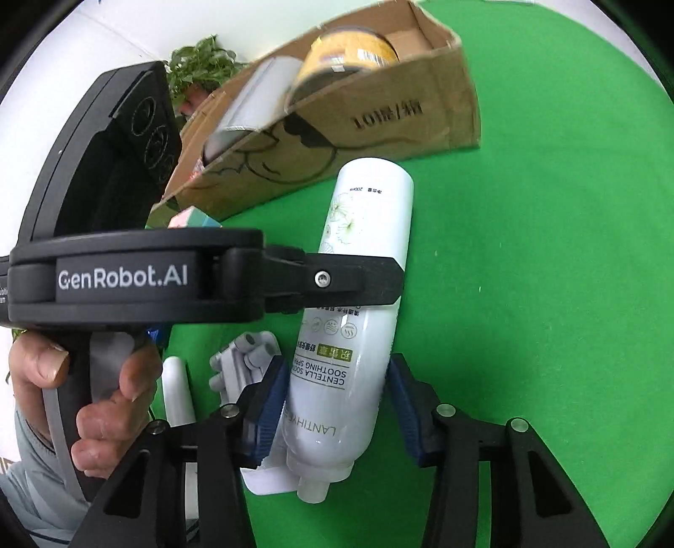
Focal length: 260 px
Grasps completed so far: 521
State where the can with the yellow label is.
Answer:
The can with the yellow label is in the cardboard box.
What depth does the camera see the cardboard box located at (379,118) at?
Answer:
13.3 cm
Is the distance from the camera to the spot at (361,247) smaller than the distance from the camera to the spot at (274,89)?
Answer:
Yes
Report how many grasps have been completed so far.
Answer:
521 grasps have been completed so far.
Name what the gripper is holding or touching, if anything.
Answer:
A white bottle
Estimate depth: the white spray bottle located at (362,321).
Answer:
10.5 cm
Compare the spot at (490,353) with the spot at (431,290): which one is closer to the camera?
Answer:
The spot at (490,353)
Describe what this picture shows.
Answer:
A hand-held gripper labelled GenRobot.AI is positioned around a white bottle over a green surface, with an open cardboard box of containers and a plant behind it.
